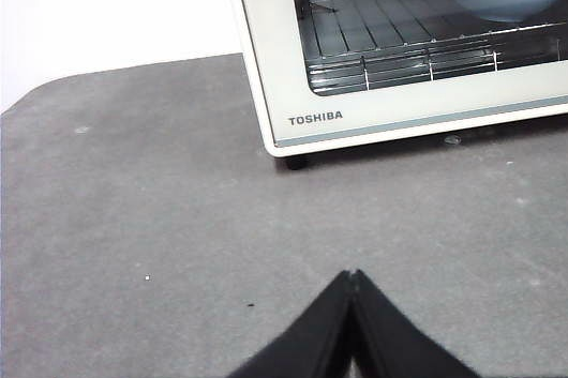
1. Give the two-axis move, ignoring depth, that centers the gripper on the oven near column 512, row 48. Use inches. Round it. Reply in plain English.
You point straight at the oven near column 512, row 48 after moving 5 inches to the right and 2 inches up.
2. How far ahead of the fingertips is the oven near column 512, row 48, measured along the gripper's pointing direction? Use inches. Round it. Reply in plain English.
Counting only the direction the gripper points, the oven near column 512, row 48 is ahead of the jaw tips by 11 inches.
